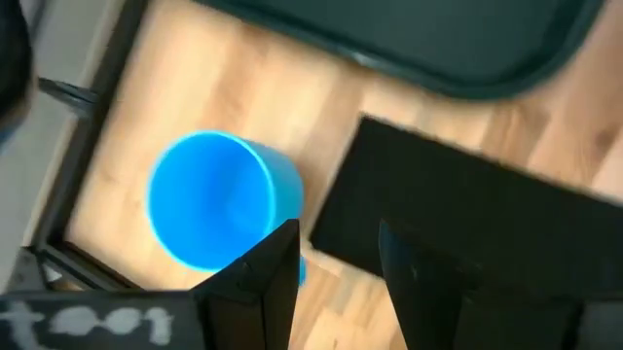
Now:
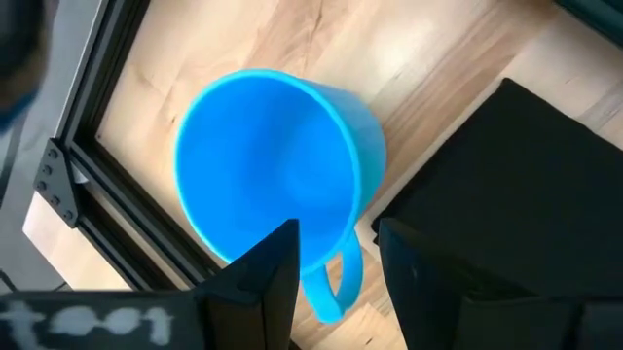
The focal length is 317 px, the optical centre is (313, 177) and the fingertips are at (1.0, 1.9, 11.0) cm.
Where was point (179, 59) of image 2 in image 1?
[138, 155]
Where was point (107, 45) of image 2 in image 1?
[72, 163]
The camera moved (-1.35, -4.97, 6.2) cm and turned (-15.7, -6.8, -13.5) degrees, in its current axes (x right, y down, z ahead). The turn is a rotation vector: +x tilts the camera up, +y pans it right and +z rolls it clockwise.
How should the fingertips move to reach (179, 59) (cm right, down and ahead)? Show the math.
Match in image 1: (138, 155)
Lens distortion: small
Without the rotation = (138, 155) rotated by (15.7, 6.8, 13.5) degrees = (193, 30)
Parallax in y = 30 - 59 = -29 px
Pixels from centre = 30 - 177 = -147 px
Depth = (focal length * move down - pixels from centre * move ahead) / parallax = (317 * (-4.97) - (-147) * 6.2) / (-29) = (-1575.49 - (-911.4)) / (-29) = -664.09 / (-29) = 22.9 cm
Right of the camera: about -9.8 cm
Down from the camera: about -8.6 cm
Offset = (right, down, depth) - fingertips = (-9.8, -8.6, 22.9) - (1.0, 1.9, 11.0) = (-10.8, -10.5, 11.9) cm
Between the fingers? no
